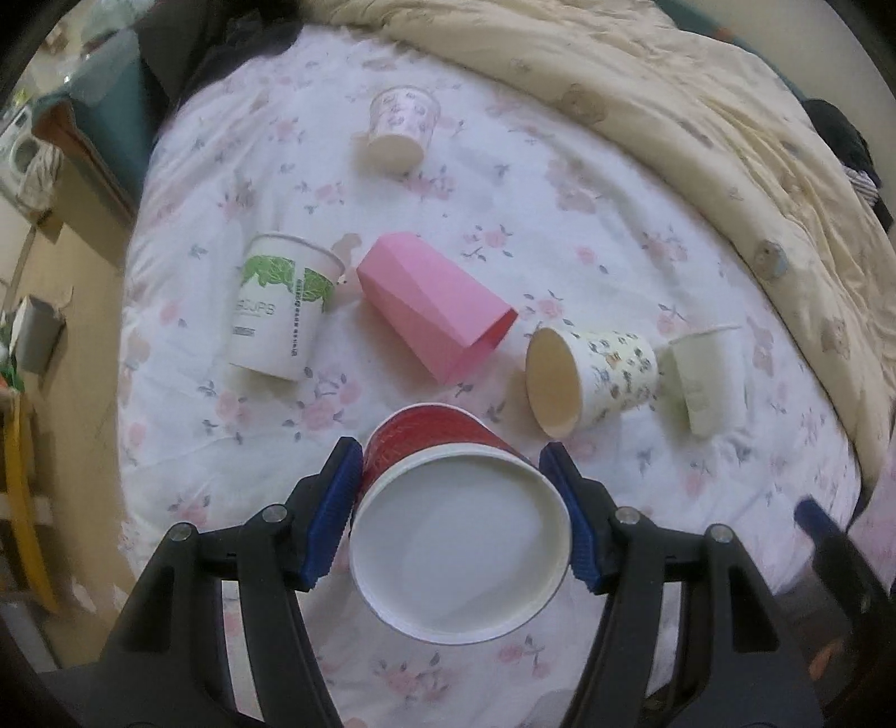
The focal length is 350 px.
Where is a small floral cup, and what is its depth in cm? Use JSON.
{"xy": [401, 135], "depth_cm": 24.2}
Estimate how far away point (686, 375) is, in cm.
22.5
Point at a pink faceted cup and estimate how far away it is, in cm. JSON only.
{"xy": [432, 308], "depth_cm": 19.0}
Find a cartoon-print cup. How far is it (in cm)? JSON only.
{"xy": [594, 381], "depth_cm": 17.6}
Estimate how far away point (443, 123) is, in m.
0.32
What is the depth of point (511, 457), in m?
0.08
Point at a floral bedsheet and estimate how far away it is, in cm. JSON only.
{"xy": [504, 196], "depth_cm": 29.5}
